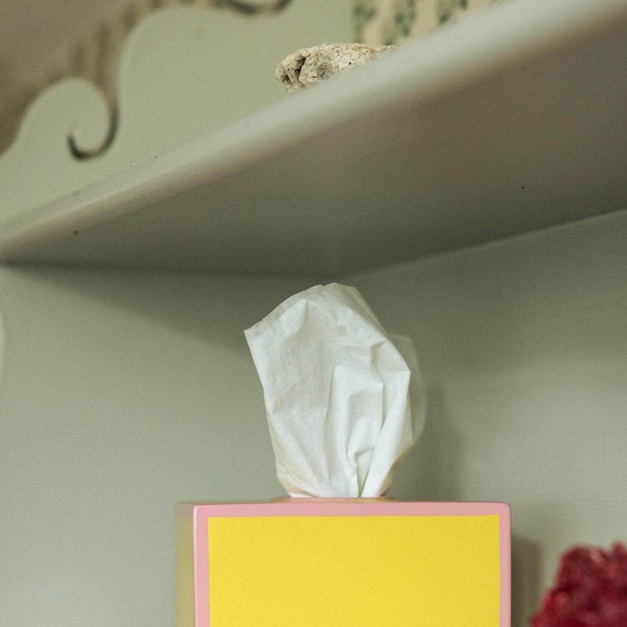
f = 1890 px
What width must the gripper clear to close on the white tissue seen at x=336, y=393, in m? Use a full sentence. Measured across, the white tissue seen at x=336, y=393 comes to 0.071 metres.
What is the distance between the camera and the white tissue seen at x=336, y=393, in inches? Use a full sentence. Seen from the camera, the white tissue seen at x=336, y=393 lies at a depth of 34.2 inches.
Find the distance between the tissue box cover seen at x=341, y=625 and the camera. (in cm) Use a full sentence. In this image, the depth of the tissue box cover seen at x=341, y=625 is roughly 82.5 centimetres.
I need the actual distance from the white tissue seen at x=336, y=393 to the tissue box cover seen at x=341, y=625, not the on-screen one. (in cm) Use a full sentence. From the white tissue seen at x=336, y=393 to the tissue box cover seen at x=341, y=625 it is 11.1 centimetres.
